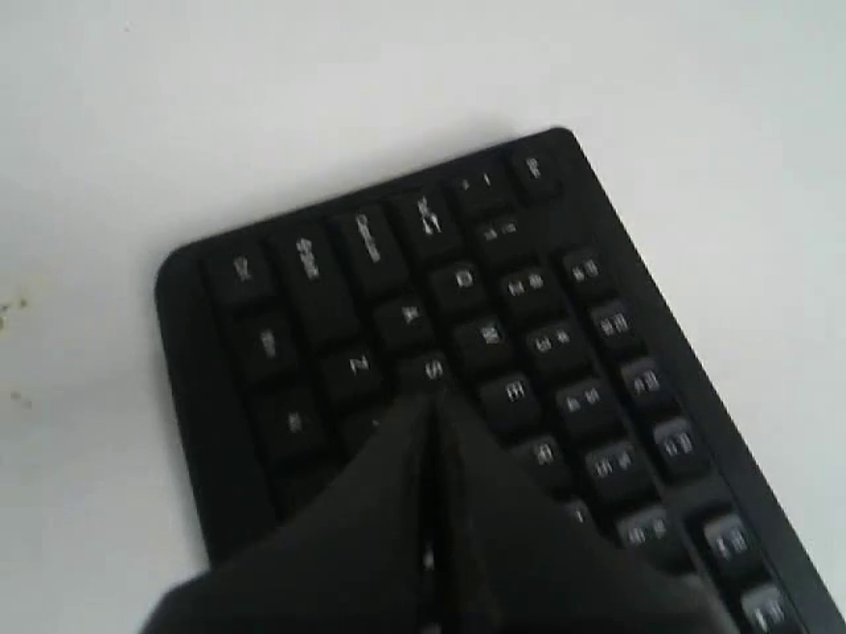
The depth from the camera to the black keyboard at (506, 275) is 194 mm.
